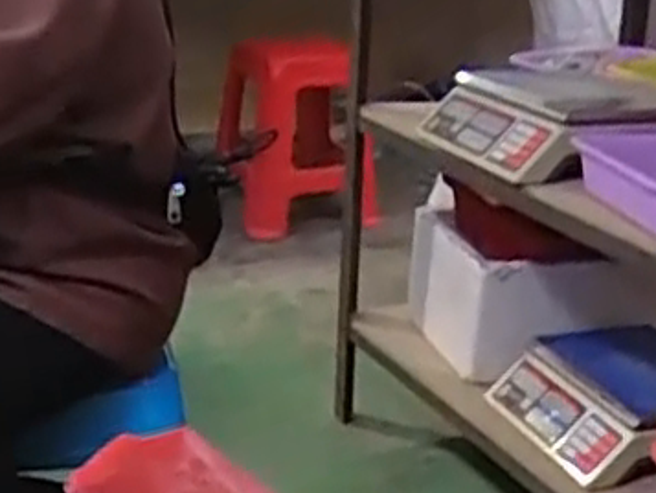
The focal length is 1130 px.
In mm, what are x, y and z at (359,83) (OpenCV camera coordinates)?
(48, -248, 1720)

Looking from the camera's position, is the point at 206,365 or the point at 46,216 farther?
the point at 206,365

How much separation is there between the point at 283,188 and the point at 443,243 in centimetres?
94.0

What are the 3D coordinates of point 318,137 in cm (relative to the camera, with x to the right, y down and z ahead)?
(-2.2, -26.9, 278.5)

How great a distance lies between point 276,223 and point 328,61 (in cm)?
40.4

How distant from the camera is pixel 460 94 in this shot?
154.8 centimetres

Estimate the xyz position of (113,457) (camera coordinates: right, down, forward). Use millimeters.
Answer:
(-124, 121, 650)

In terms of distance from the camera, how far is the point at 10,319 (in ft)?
3.24

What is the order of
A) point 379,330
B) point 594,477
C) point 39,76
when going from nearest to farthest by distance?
point 39,76 → point 594,477 → point 379,330

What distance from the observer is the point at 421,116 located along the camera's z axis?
1.59 metres

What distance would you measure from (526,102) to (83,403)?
0.72 m

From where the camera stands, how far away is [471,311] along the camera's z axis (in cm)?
173.2

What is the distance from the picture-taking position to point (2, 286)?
0.98 m

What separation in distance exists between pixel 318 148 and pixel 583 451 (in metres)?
1.46

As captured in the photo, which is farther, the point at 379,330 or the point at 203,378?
the point at 203,378

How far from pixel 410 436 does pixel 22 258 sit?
107.0 centimetres

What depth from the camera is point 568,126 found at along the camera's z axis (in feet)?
4.55

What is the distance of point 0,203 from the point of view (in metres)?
0.97

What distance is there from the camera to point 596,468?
4.812 ft

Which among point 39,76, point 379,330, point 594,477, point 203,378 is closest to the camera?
point 39,76

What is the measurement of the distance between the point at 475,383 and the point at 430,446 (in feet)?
0.71

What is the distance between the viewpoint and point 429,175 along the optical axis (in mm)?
2812

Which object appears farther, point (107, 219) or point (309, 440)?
point (309, 440)
